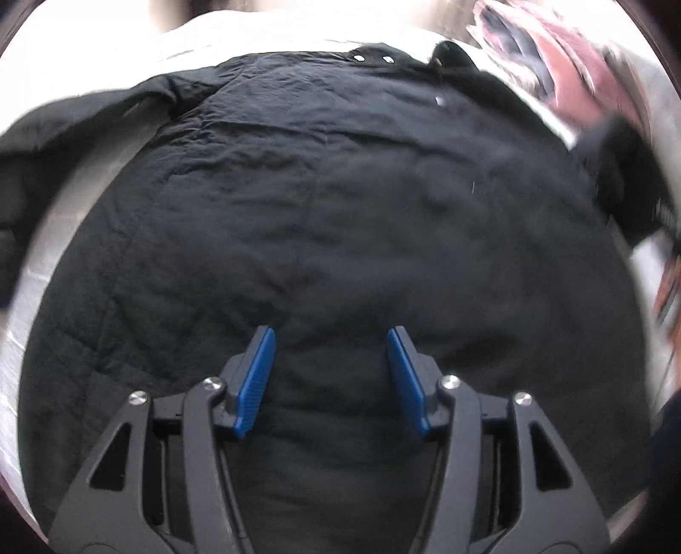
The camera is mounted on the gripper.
### Find which of the spot at (375, 356) and the black garment near (332, 205) lies farther from the camera.
black garment near (332, 205)

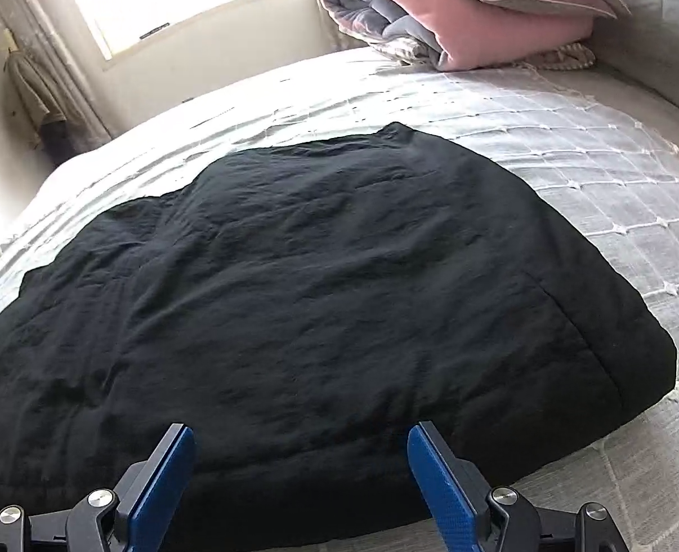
### Find which of the spot at (322, 117) and the large black padded jacket near (301, 307) lies farther from the camera.
spot at (322, 117)

